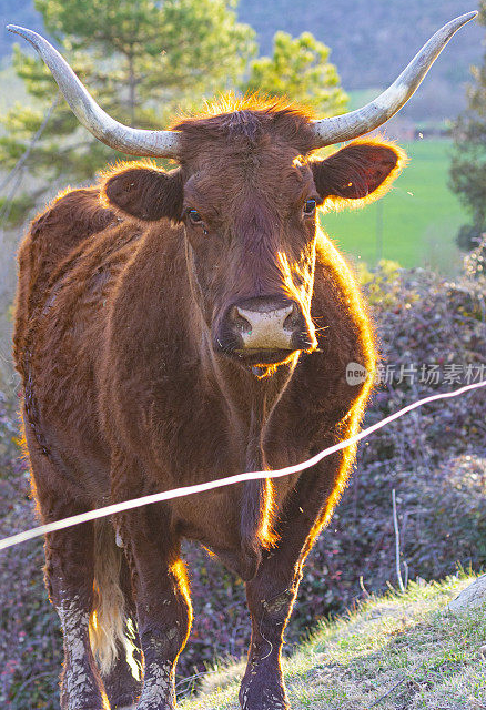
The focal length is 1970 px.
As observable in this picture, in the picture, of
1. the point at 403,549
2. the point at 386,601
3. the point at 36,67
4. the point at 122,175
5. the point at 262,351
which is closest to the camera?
the point at 262,351

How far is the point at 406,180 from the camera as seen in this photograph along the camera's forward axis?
6202cm

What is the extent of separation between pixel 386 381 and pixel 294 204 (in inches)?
427

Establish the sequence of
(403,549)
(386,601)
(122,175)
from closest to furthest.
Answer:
(122,175) → (386,601) → (403,549)

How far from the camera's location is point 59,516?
10.7m

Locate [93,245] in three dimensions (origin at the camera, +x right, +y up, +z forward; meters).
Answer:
(-0.82, 0.60, 10.83)

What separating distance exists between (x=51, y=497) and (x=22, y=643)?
589 cm

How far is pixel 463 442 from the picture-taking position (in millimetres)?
17094

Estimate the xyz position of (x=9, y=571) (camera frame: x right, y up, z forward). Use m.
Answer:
(-1.99, -1.85, 16.77)

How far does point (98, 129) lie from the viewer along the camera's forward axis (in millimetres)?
7147

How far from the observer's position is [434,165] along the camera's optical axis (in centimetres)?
5064

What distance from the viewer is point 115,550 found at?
36.6ft

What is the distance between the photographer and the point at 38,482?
11005 millimetres

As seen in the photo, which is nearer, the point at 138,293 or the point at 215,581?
the point at 138,293

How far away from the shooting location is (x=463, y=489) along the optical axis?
14768 millimetres

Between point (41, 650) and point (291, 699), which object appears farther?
point (41, 650)

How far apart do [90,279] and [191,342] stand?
2.43 meters

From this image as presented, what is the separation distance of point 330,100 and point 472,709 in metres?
31.4

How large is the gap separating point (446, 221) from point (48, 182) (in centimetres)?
1198

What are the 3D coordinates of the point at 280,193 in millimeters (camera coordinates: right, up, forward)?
(129, 559, 6840)

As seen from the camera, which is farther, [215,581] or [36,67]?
[36,67]

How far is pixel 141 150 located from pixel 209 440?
1.17 meters

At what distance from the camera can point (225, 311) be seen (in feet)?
20.6
